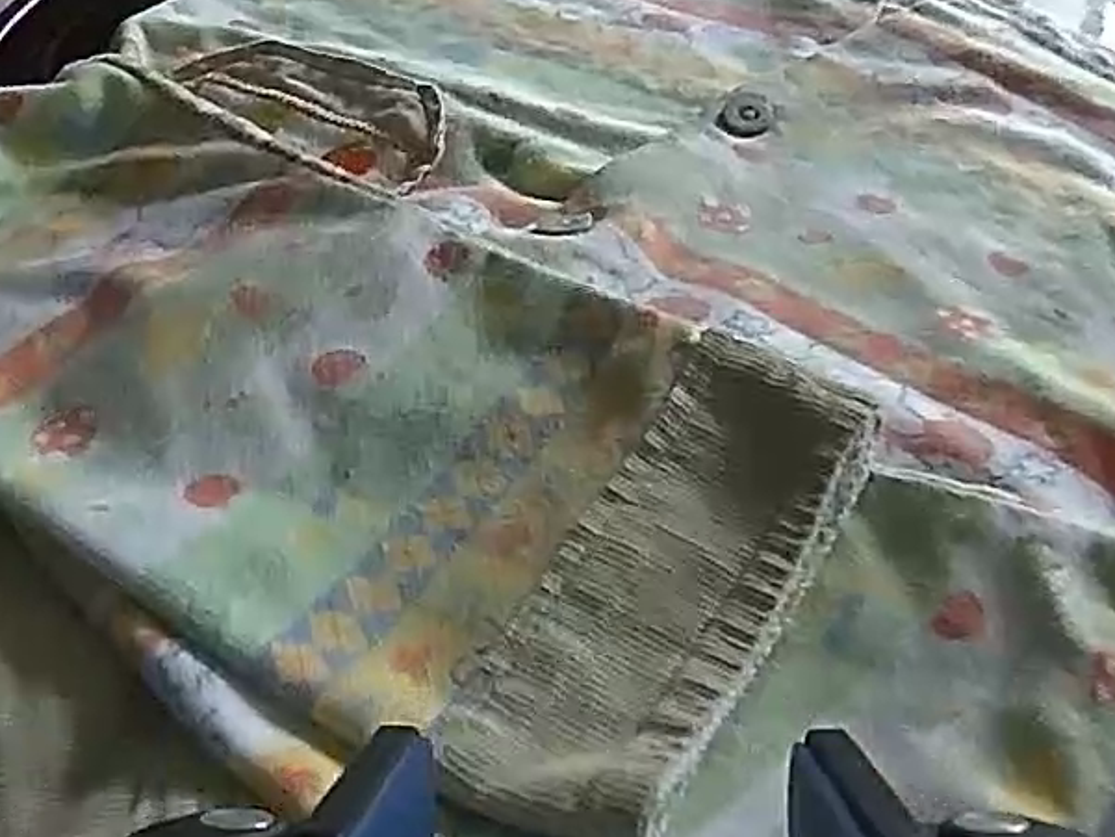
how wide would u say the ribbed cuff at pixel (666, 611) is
Something like 3.6cm.

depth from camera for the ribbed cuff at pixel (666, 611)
Around 20.9cm.

